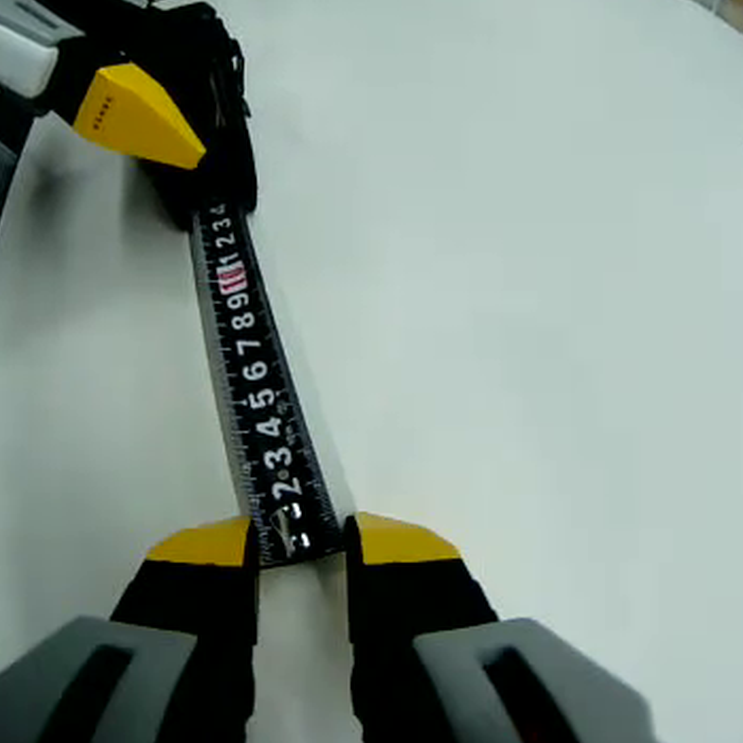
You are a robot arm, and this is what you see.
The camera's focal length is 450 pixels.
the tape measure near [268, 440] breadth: 1.0 in
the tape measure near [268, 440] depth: 5.0 in
